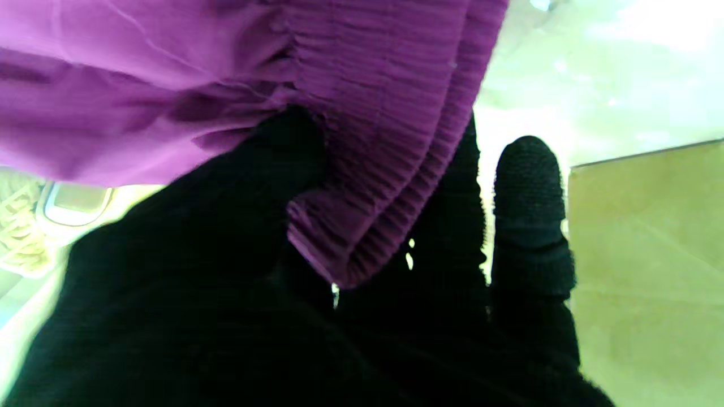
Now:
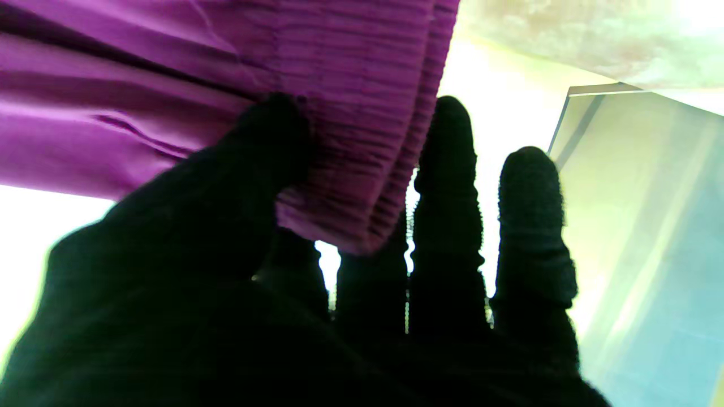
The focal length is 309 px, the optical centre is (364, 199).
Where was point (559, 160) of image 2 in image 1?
hidden
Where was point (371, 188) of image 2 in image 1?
moved
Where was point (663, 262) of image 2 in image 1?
out of view
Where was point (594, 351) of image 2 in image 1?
out of view
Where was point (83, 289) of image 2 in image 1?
on the gripper
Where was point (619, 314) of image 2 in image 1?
out of view
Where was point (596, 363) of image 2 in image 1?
out of view
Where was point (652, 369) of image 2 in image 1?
out of view
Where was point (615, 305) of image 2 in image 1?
out of view
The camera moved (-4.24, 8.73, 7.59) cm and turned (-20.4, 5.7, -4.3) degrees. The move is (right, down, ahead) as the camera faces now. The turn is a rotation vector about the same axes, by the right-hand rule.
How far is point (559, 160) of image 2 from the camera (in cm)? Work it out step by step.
In image 1: hidden, so can't triangulate
Depth ~ 34.9 cm
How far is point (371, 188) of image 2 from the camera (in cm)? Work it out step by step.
In image 1: it moved, so can't triangulate
Depth ~ 10.0 cm
